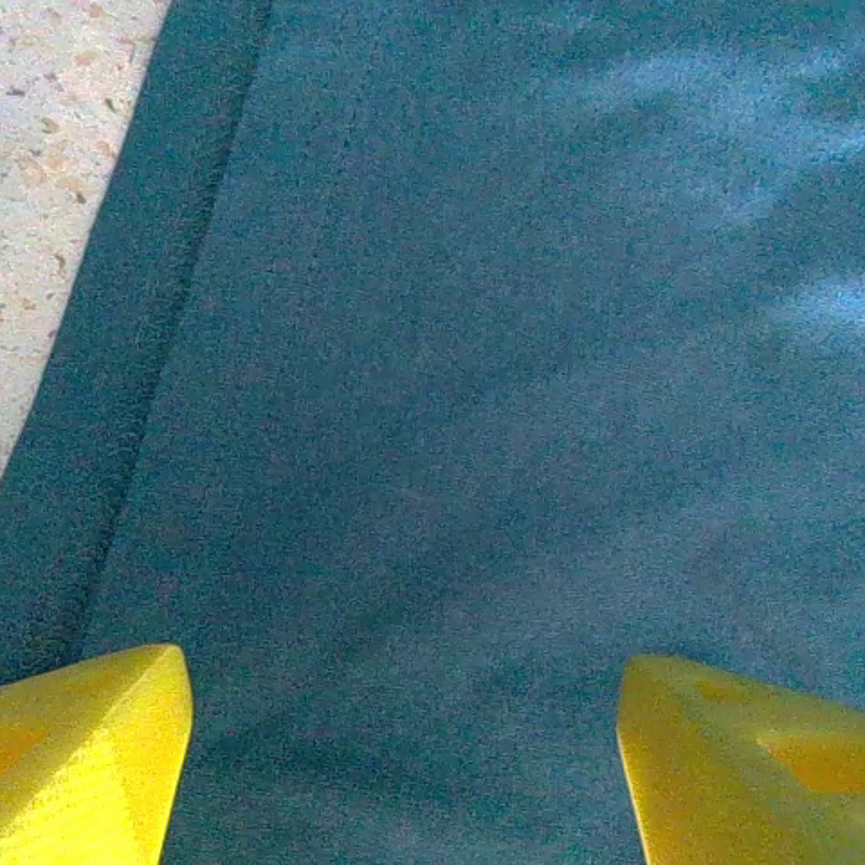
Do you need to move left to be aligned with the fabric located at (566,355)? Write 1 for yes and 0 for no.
0
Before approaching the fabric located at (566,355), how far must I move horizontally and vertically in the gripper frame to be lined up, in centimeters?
right 3, then up 3
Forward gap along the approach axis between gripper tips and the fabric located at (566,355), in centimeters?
5
